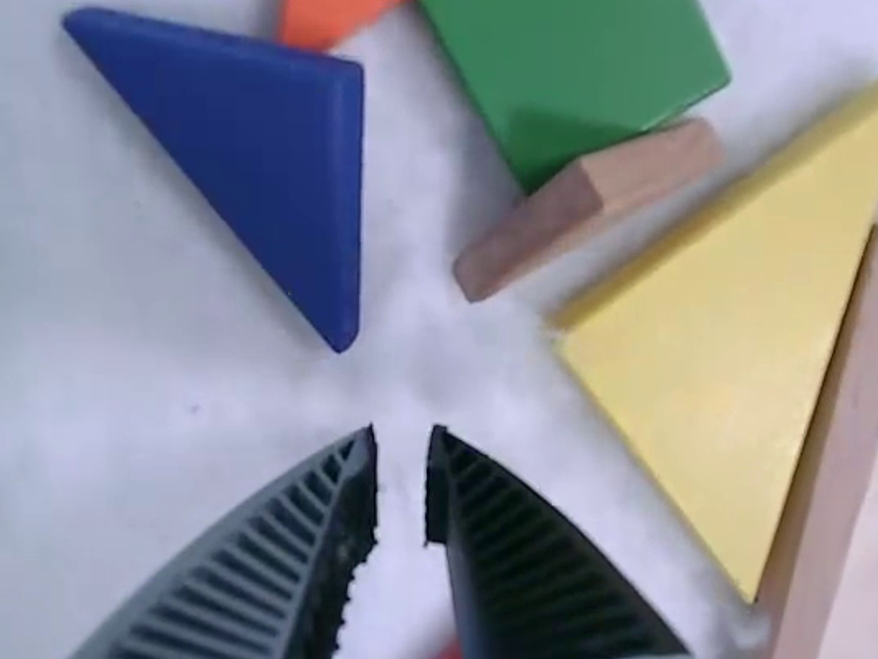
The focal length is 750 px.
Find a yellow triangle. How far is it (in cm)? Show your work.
Pixel: (733, 338)
Edges: (613, 270), (835, 340)
Size in the image = sqrt((835 - 613)^2 + (340 - 270)^2) = 233 px
Physical size ≈ 3.6 cm
Distance = focal length * physical size / size in the image = 750 * 3.6 / 233 = 11.6 cm
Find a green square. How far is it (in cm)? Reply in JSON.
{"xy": [575, 33], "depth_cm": 10.8}
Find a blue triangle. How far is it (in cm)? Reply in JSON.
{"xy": [247, 150], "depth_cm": 10.9}
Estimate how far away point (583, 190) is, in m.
0.105
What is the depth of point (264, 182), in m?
0.111
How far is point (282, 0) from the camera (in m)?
0.111
